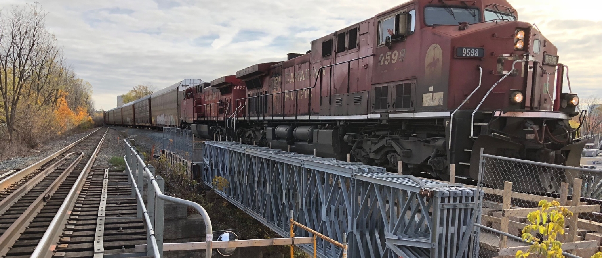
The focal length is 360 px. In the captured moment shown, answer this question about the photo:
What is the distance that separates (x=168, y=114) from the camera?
29969 millimetres

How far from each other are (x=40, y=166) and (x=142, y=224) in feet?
31.7

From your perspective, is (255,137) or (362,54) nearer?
(362,54)

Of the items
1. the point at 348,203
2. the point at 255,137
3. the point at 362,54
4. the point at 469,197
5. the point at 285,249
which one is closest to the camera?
the point at 469,197

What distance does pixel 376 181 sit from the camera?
17.9 ft

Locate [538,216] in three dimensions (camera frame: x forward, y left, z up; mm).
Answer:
(2889, -1919, -706)

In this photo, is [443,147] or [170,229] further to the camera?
[170,229]

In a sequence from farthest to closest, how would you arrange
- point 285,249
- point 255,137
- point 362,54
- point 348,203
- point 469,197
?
point 255,137, point 285,249, point 362,54, point 348,203, point 469,197

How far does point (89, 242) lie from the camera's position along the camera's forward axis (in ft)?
16.1

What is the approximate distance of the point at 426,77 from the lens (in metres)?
7.19

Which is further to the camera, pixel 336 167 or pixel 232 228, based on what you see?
pixel 232 228

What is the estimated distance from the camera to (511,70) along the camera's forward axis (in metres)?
6.61

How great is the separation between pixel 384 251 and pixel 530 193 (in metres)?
3.04

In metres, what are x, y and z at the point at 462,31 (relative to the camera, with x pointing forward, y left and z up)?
(7.03, -3.18, 1.92)

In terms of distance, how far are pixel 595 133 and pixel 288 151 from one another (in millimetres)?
37017

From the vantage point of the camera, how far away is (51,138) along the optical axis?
113 feet

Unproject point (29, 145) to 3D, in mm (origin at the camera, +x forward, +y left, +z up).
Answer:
(26453, 20094, -1216)

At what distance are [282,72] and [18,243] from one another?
10.1 m

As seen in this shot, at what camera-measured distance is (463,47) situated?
22.3 ft

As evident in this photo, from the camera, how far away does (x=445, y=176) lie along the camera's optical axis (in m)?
6.82

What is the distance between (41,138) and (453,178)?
1326 inches

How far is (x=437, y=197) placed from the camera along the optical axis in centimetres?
437

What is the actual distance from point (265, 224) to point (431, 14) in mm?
6356
